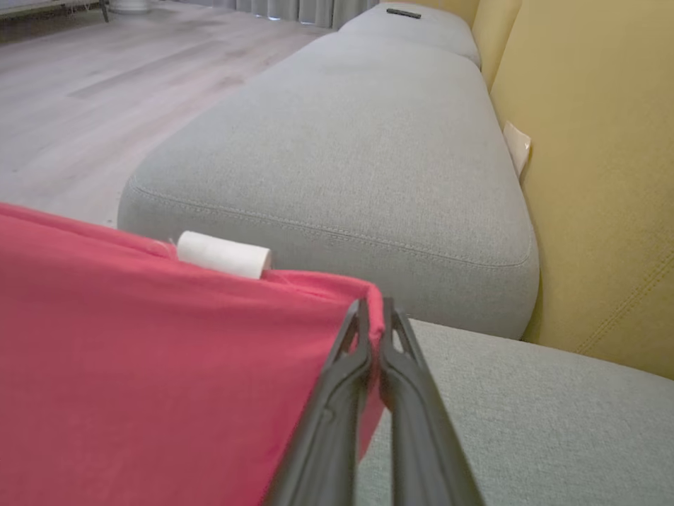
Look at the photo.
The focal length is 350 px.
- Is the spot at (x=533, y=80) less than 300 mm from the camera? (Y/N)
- N
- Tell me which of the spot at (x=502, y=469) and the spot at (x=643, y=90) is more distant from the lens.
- the spot at (x=643, y=90)
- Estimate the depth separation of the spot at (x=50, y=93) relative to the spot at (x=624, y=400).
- roughly 1265 mm
